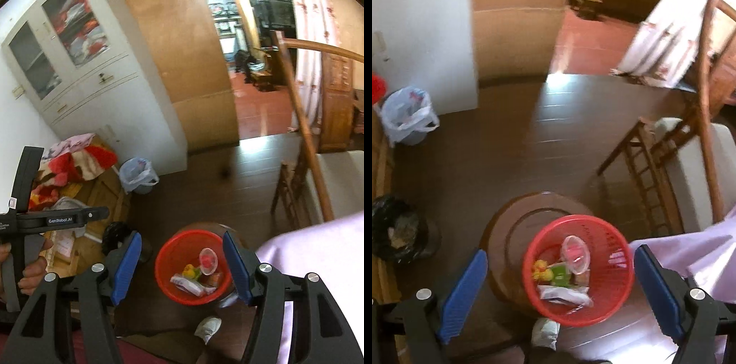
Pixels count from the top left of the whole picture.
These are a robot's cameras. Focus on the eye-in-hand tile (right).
For this image, determine the depth of the round wooden stool located at 503,234.
54.5 cm

Now determine: the white packet located at 564,294 or the yellow-green wrapper located at 550,271, which is farther from the camera?
the yellow-green wrapper

Range to the point at 443,103?
102.2 cm

Could you estimate how much farther the point at 591,56 is from the camera than the point at 627,287?
148.6 cm

Please identify which of the point at 655,144 and the point at 517,11 is nearest the camera.
the point at 655,144

